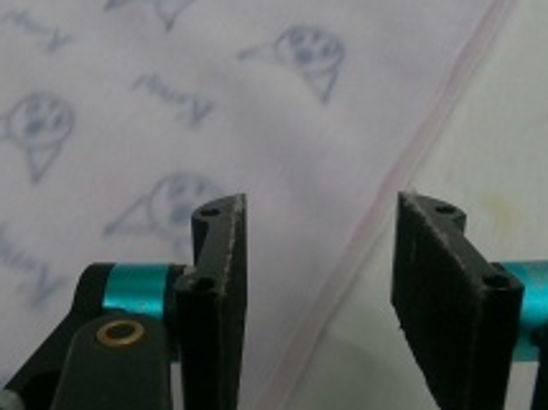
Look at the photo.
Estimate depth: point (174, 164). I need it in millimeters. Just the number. 143
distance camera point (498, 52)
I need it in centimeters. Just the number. 15.6
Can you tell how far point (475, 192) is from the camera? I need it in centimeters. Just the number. 13.3
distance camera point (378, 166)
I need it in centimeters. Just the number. 13.8
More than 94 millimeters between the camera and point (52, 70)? Yep
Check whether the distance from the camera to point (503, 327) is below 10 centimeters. Yep
